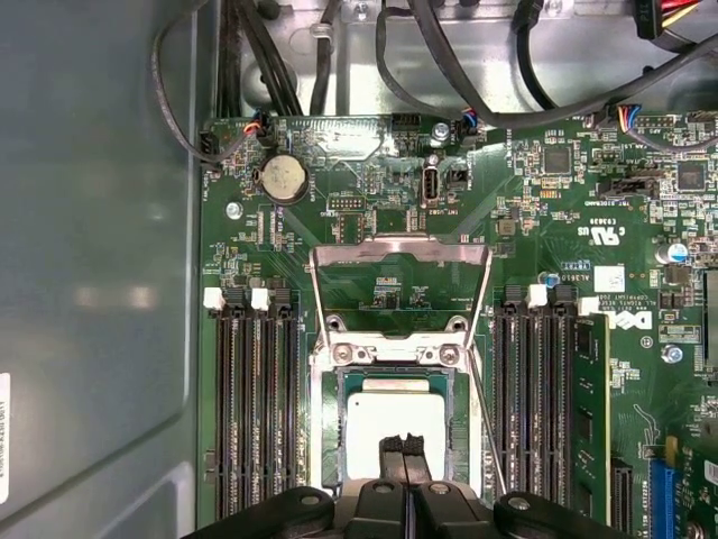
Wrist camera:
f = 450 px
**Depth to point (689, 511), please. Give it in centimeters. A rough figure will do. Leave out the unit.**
17

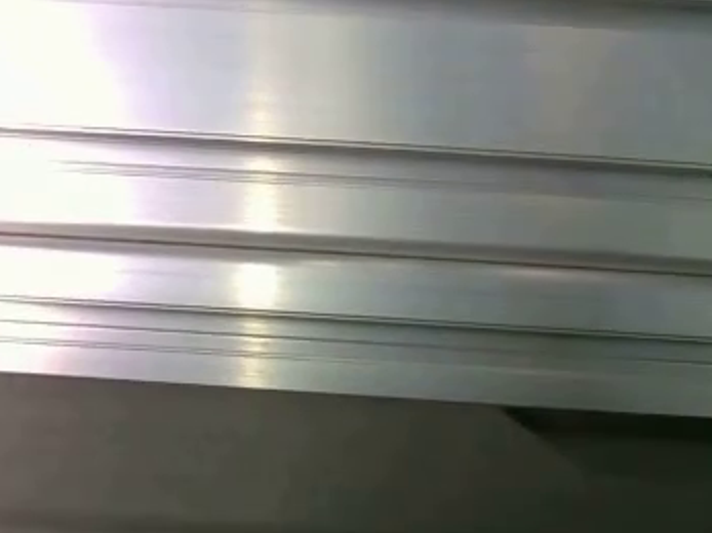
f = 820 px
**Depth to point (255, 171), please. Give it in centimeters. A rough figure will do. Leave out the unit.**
21

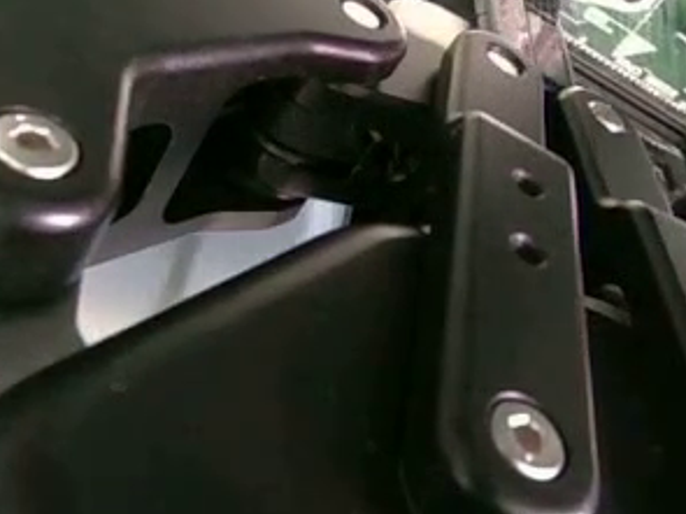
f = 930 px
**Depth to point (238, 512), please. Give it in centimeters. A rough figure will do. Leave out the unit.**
6

